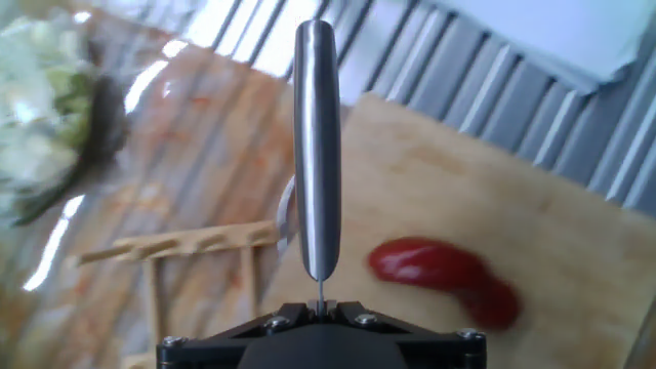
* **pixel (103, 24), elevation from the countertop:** 0.0 inches
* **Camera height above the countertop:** 16.0 inches
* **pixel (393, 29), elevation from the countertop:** 0.6 inches
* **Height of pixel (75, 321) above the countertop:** 0.0 inches
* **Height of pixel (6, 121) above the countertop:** 1.8 inches
